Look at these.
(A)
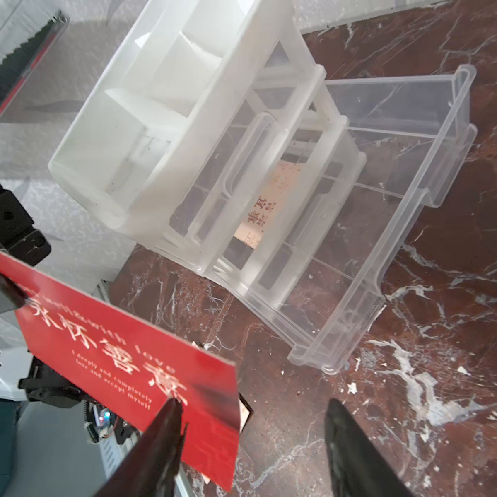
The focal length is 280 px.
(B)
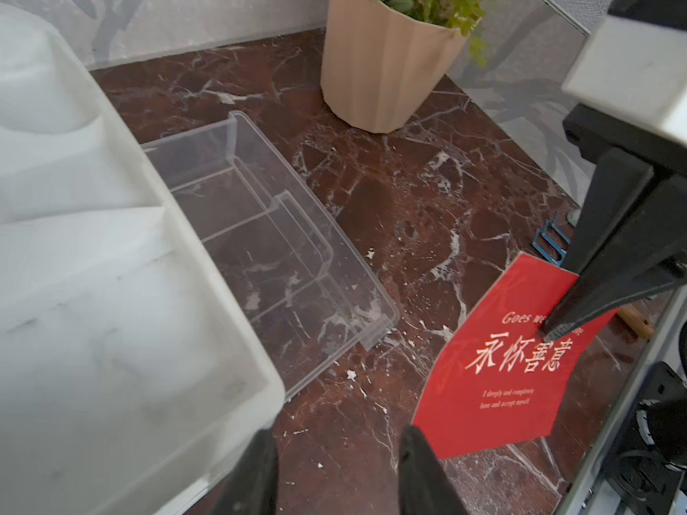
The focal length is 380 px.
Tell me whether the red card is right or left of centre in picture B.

right

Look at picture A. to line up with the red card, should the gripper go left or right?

left

